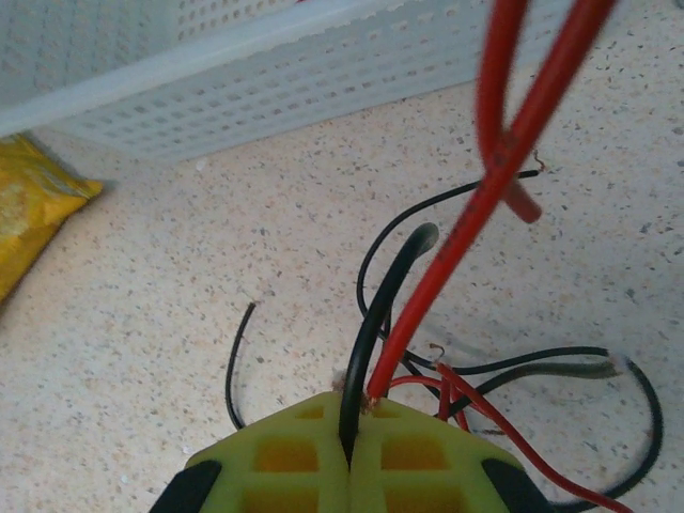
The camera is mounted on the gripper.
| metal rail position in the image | Can't see any metal rail |
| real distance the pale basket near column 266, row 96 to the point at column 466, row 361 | 0.161 metres |
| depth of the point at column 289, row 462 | 0.073 metres |
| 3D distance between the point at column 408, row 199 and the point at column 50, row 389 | 0.249 metres |
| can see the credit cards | False |
